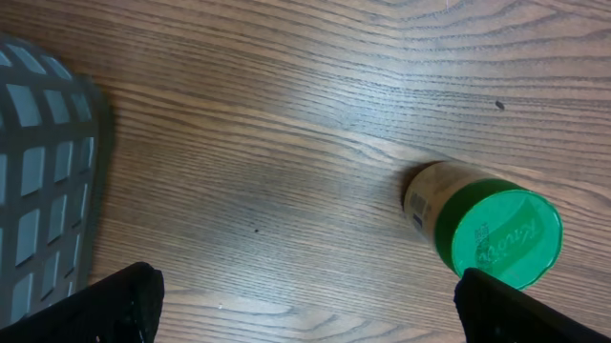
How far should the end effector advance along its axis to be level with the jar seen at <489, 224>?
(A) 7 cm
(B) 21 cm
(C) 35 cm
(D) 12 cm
A
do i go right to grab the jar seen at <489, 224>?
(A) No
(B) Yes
B
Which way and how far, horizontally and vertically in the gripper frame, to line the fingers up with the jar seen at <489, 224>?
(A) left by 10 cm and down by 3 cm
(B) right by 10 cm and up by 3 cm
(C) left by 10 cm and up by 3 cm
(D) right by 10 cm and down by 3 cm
D
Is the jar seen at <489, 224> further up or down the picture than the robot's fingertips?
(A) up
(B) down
A
